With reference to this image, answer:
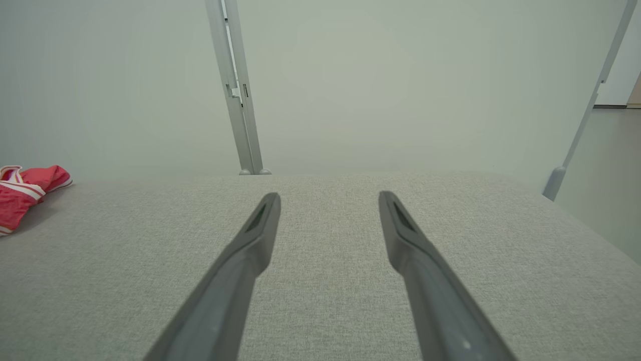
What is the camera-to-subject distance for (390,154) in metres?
0.773

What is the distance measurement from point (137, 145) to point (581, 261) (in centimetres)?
106.8

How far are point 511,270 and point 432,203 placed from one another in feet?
0.442

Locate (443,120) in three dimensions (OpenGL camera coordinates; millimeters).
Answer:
(363, 172, -714)

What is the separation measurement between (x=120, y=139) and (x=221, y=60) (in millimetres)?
451

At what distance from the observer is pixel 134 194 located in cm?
43.4

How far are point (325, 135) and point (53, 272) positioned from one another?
2.073 feet

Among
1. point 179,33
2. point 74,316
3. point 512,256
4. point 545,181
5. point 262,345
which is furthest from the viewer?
point 545,181

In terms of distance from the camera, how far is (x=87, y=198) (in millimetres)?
428

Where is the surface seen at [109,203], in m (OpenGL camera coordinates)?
(-0.352, -0.040, -0.404)

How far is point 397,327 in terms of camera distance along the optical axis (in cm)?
21.2

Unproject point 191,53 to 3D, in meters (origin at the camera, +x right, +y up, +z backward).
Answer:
(-0.349, 0.344, -0.661)

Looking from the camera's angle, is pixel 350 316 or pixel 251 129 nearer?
pixel 350 316

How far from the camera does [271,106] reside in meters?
0.719

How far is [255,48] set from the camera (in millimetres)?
649

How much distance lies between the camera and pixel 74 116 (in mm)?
765

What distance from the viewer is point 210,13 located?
612mm

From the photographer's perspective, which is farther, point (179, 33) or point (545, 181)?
point (545, 181)

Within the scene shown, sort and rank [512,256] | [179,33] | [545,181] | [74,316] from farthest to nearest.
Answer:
1. [545,181]
2. [179,33]
3. [512,256]
4. [74,316]

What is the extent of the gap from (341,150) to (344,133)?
0.176 ft

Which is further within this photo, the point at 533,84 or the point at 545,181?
the point at 545,181

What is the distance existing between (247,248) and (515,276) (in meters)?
0.299

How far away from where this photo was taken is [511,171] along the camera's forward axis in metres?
0.779
